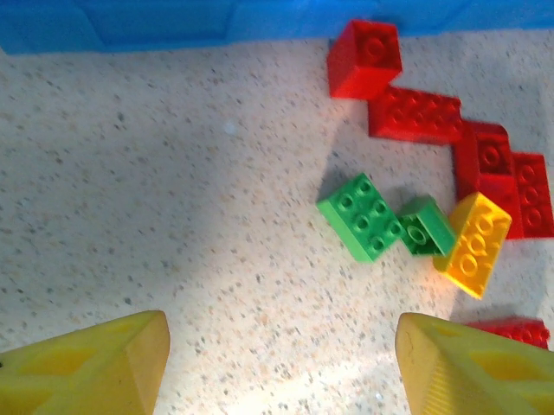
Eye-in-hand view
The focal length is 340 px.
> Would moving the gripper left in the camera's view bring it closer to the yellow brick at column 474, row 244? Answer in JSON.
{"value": "no"}
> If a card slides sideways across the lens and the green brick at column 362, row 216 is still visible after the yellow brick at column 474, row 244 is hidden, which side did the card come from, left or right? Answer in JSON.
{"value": "right"}
